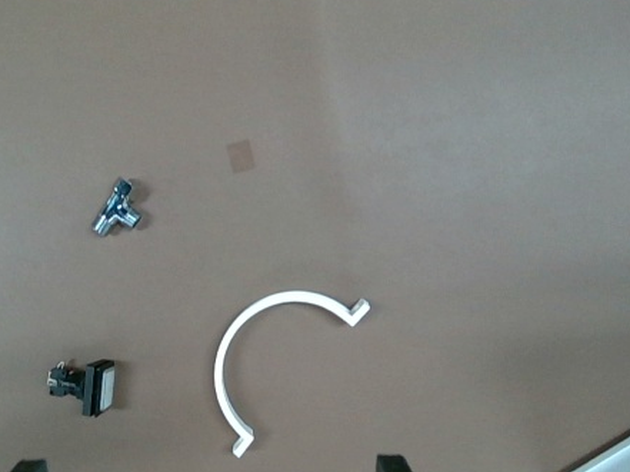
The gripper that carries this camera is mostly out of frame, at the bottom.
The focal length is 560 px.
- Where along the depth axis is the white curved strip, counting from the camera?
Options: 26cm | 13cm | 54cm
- 54cm
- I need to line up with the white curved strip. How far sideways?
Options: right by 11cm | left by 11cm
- right by 11cm
